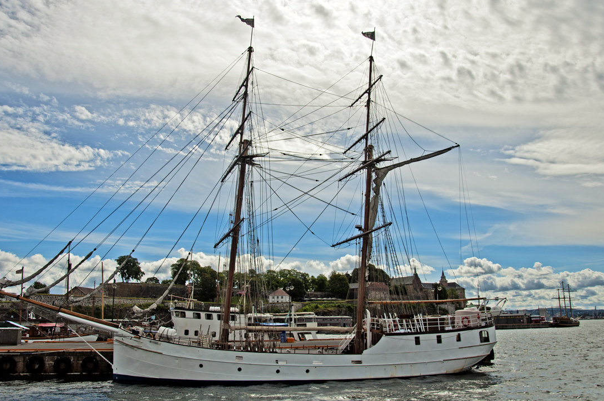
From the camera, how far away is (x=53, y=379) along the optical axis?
27536 mm

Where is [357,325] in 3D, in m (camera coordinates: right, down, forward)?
(3.55, 7.96, 28.32)

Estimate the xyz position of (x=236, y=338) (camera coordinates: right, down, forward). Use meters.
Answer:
(-5.31, 11.18, 35.87)

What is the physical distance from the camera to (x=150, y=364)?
2440 centimetres

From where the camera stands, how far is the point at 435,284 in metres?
52.8

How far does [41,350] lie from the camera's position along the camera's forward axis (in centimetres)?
2989

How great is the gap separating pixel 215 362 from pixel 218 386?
127cm

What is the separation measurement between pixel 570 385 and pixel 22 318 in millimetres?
67374

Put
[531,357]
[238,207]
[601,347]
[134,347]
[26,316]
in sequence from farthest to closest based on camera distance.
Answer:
[26,316] > [601,347] > [531,357] > [238,207] > [134,347]

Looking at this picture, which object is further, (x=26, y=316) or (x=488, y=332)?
(x=26, y=316)

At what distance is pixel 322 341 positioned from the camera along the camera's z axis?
3594 cm

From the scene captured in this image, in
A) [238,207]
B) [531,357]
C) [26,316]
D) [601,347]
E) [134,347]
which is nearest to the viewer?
[134,347]

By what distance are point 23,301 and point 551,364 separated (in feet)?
126

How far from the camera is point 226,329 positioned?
2717cm

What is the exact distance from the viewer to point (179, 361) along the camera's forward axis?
79.8 ft

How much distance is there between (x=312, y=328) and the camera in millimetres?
40808

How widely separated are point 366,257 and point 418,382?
29.1ft

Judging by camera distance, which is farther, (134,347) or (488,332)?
(488,332)

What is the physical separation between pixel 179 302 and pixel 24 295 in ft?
52.4

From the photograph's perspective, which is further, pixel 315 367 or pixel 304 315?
pixel 304 315

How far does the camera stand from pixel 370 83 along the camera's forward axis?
34.9 m

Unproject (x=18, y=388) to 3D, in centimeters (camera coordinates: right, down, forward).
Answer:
(-1580, 1047, 2439)

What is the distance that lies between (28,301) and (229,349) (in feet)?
36.6
